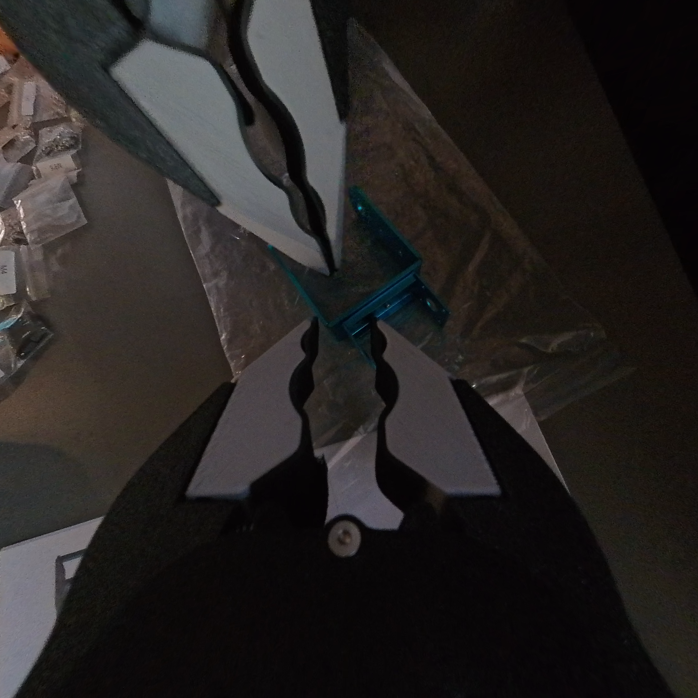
closer to camera (the blue metal bracket at (377, 298) vs point (277, 482)) = Point (277, 482).
depth order the white sheet at (34, 589) vs point (108, 108) - farther = The white sheet at (34, 589).
point (654, 580) depth value = 4.6 in.
camera range to point (432, 112) = 7.3 in.
point (36, 165) distance to camera = 8.9 in.
true distance point (512, 343) to point (432, 112) = 6.1 in.
